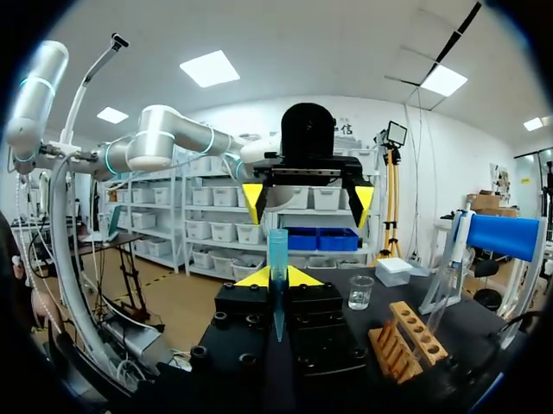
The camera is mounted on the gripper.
For this image, determine the depth of pixel 305,256. I need it in m. Answer: 2.18
Camera-to-pixel 414,157 range, in m? Answer: 2.12
Checking: how far is pixel 222,228 from my camera right now, in m? Answer: 2.02
I'd like the distance from the camera to pixel 207,291. I need it in m. Answer: 1.76
Please determine how far apart pixel 207,69 and pixel 414,157 are. I need it in m. Answer: 3.07
